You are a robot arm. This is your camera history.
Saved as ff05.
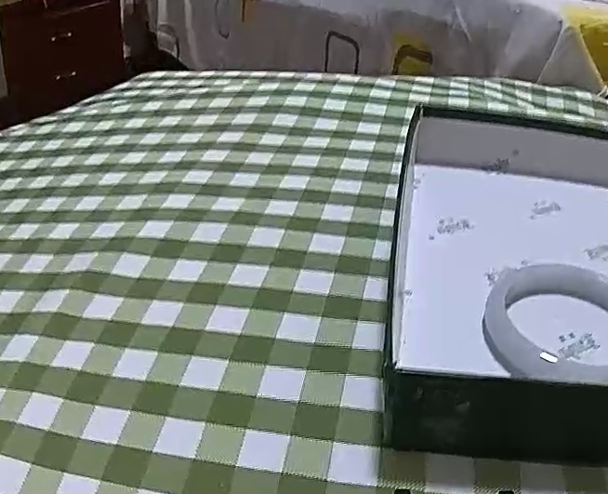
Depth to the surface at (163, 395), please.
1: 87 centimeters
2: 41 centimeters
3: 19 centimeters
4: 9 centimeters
3

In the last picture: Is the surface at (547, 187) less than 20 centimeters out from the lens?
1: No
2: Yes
1

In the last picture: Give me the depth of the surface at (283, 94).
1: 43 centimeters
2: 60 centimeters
1

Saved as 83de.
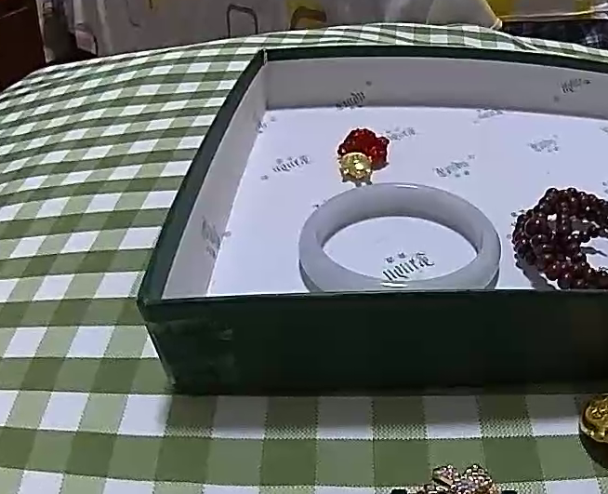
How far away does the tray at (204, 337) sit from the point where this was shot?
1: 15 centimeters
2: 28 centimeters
1

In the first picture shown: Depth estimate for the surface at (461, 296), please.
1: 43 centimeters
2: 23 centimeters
2

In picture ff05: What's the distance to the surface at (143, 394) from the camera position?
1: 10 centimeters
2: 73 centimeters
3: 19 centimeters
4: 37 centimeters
3

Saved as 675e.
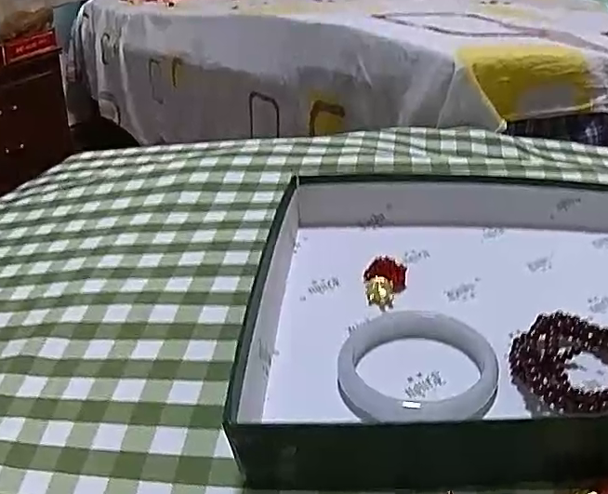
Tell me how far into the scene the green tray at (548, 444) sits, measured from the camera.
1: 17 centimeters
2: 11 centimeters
1

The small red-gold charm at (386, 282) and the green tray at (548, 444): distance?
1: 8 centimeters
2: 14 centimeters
2

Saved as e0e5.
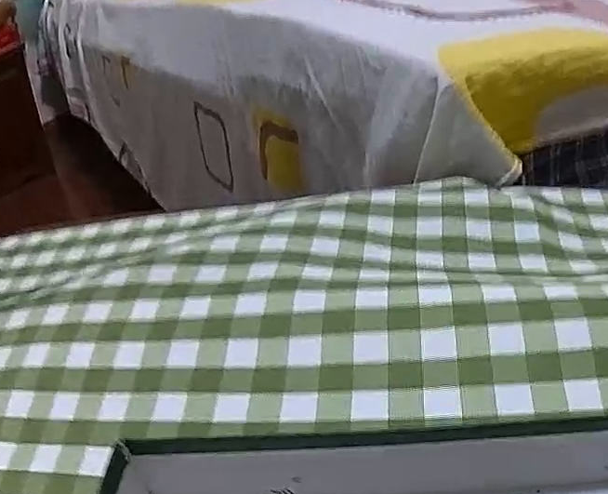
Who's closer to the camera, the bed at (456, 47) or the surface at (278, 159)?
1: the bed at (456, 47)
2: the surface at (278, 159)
1

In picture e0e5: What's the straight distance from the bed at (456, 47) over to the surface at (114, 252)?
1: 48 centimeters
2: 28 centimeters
2

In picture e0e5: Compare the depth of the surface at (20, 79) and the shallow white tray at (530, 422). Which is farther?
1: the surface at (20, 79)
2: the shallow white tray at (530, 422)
1

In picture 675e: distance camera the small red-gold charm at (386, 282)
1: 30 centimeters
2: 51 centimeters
1

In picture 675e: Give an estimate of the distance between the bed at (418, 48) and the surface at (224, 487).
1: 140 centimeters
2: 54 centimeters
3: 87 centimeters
2

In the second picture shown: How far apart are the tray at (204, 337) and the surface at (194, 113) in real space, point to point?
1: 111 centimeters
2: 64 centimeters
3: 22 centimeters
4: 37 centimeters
3

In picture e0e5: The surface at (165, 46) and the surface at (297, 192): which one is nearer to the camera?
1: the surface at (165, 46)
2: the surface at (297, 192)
2

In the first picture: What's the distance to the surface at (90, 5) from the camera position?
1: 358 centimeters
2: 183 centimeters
2

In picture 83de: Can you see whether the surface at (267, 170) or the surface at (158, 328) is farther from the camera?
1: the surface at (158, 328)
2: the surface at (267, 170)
2

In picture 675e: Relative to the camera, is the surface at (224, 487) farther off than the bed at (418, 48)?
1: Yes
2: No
2

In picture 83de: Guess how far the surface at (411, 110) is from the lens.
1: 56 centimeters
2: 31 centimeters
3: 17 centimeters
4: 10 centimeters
2

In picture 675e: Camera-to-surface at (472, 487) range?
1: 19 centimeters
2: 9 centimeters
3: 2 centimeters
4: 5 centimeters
1

